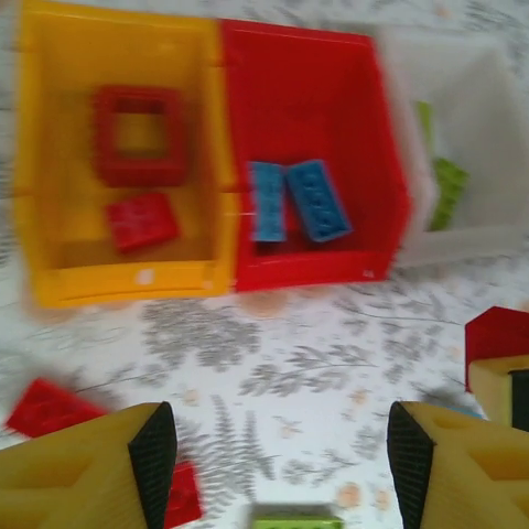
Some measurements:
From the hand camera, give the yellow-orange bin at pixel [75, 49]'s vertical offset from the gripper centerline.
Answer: Up by 78 mm.
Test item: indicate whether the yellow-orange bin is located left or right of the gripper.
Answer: Left.
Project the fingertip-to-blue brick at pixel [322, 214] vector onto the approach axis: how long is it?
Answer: Approximately 248 mm.
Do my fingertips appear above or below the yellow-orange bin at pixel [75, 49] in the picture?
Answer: Below.
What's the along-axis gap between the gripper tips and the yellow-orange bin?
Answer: Approximately 240 mm.
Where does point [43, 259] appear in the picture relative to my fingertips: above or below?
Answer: Above.
